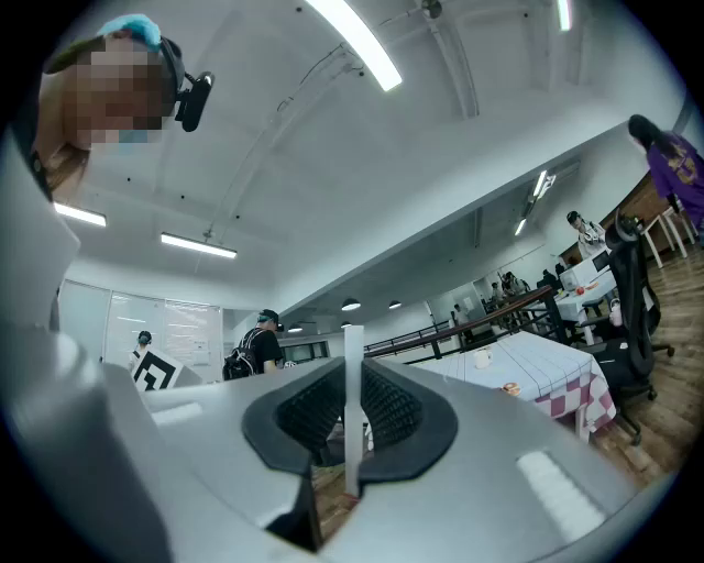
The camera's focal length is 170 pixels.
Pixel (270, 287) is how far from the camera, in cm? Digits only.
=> 270
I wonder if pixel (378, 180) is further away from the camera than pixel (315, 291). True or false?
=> false
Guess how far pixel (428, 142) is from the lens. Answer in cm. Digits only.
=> 149
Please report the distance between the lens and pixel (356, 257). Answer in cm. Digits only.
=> 181
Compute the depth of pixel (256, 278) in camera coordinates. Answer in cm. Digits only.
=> 300
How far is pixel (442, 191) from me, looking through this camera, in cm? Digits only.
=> 139
